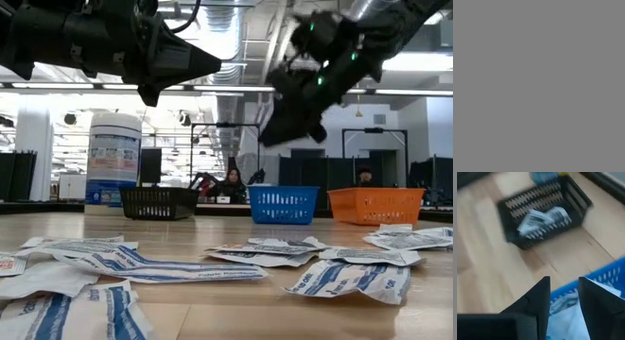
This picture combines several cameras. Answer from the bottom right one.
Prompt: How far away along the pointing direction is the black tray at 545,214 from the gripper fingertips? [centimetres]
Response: 23.4 cm

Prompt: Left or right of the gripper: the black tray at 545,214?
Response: left

